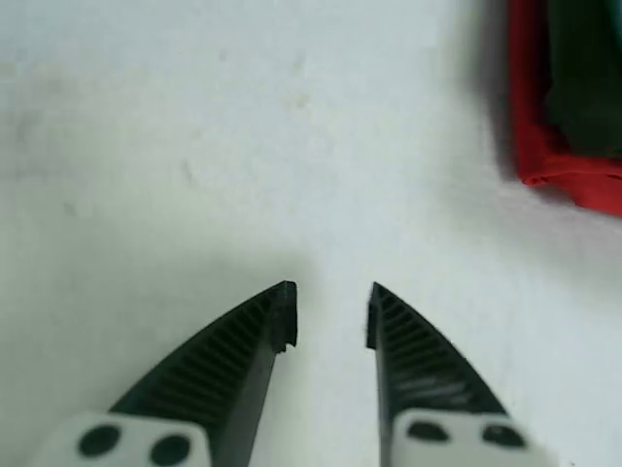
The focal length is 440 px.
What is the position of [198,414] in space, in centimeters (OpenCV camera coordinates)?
(-2.3, 3.4, 8.2)

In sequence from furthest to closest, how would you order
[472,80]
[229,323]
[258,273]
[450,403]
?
[472,80]
[258,273]
[229,323]
[450,403]

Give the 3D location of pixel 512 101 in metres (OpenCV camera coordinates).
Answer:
(0.077, -0.053, 0.176)

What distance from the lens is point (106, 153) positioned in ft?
0.522

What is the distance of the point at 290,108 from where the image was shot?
6.81 inches

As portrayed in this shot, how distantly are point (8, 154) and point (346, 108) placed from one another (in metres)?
0.124

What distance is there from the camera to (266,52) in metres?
0.178

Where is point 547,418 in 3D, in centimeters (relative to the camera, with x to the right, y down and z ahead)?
(8.0, 6.6, 15.6)

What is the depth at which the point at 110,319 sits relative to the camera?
146 millimetres

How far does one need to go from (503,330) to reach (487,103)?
3.66 inches

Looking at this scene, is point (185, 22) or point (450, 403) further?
point (185, 22)

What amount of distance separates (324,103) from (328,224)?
0.050 metres

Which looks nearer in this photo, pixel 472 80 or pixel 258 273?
pixel 258 273

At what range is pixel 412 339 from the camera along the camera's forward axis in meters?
0.106

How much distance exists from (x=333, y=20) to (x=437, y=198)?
8.7 centimetres

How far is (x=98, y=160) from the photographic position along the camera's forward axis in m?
0.158

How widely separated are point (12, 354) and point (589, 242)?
8.31 inches

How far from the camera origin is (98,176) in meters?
0.157

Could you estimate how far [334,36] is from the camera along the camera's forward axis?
184mm

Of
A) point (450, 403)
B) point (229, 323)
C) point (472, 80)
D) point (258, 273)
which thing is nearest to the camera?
point (450, 403)

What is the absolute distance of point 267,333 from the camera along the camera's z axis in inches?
4.42

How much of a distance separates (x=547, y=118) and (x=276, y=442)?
0.484ft

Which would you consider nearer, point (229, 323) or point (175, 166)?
point (229, 323)
